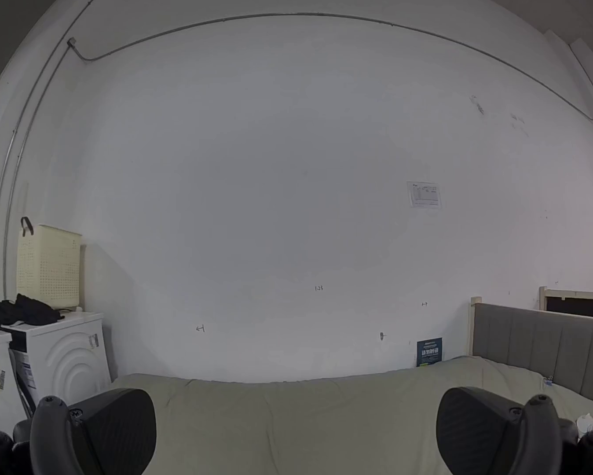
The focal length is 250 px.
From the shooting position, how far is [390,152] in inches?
55.62

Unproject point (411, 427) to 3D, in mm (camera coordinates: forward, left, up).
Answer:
(593, -381, -603)

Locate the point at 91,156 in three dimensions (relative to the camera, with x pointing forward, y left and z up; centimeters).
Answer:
(138.5, 148.8, 65.2)

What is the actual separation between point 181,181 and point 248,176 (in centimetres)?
40.0

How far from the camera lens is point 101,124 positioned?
4.680 feet

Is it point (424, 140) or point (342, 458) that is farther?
point (424, 140)

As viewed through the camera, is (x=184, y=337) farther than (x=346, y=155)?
No

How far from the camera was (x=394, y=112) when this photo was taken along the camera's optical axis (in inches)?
57.75

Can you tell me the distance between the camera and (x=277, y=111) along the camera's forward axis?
1.437m

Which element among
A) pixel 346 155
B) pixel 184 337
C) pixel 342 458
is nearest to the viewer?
pixel 342 458

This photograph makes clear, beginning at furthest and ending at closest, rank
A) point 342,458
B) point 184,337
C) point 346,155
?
point 346,155 → point 184,337 → point 342,458

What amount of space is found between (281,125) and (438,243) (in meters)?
1.156

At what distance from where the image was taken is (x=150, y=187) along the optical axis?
1.343 m

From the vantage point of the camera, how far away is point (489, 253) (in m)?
1.323

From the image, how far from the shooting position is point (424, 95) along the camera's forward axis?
4.929ft

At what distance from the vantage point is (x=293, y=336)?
4.006ft

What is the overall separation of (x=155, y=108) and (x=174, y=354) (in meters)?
1.615

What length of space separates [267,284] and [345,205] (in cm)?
59.4

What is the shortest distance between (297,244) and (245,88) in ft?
3.596

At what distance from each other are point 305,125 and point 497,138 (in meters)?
1.517

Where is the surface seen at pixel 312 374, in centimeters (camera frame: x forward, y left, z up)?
(118.5, -8.6, -72.0)

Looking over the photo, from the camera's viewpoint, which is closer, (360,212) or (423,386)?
(423,386)

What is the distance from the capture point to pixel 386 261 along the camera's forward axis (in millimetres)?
1304
